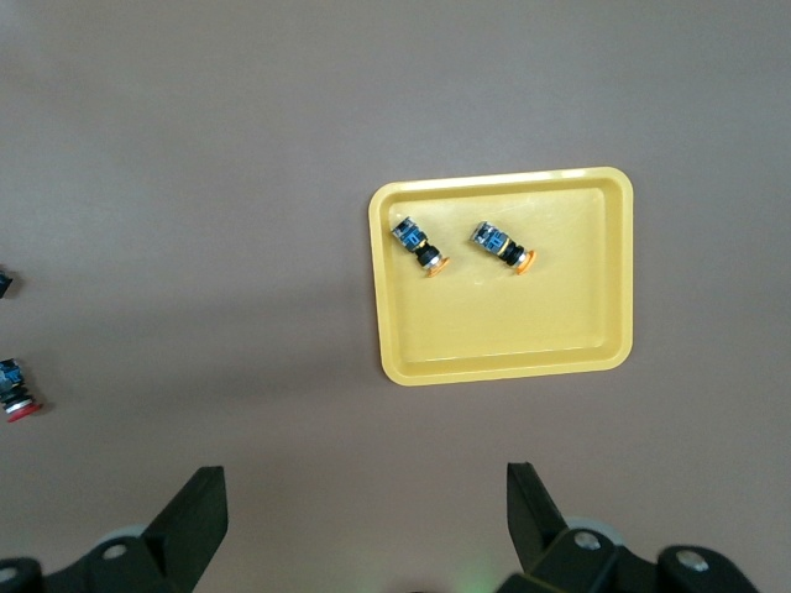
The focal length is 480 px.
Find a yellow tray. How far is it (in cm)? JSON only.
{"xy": [476, 321], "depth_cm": 64.9}
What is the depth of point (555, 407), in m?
0.671
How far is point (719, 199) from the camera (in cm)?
62.7
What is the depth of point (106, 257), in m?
0.626
